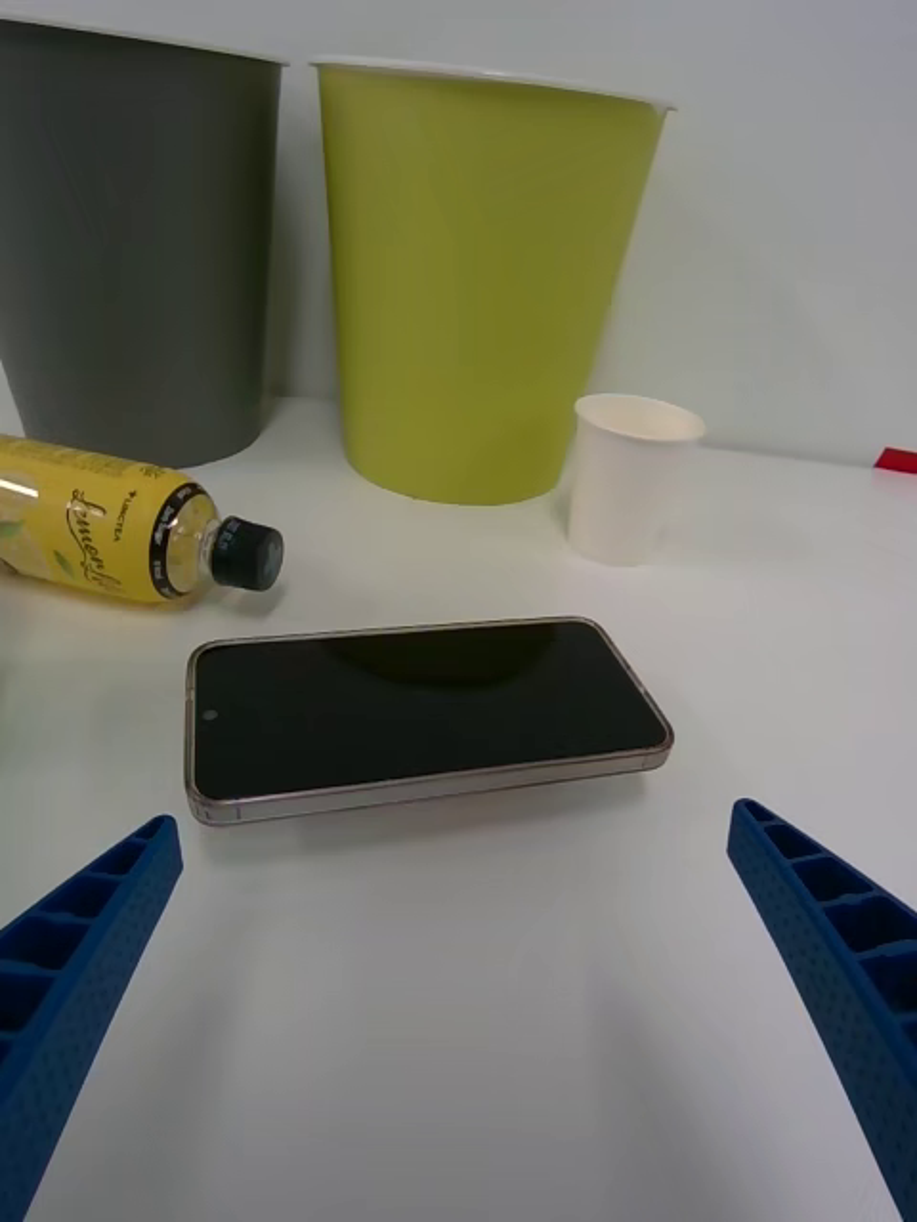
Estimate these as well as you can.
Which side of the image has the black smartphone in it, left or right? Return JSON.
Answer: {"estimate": "left"}
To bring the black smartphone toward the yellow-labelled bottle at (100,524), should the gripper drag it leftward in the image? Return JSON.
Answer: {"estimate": "yes"}
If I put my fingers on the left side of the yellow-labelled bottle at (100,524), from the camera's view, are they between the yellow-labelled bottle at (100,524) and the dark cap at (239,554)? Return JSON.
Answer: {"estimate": "no"}
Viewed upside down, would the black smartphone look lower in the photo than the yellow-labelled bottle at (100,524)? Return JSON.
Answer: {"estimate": "no"}
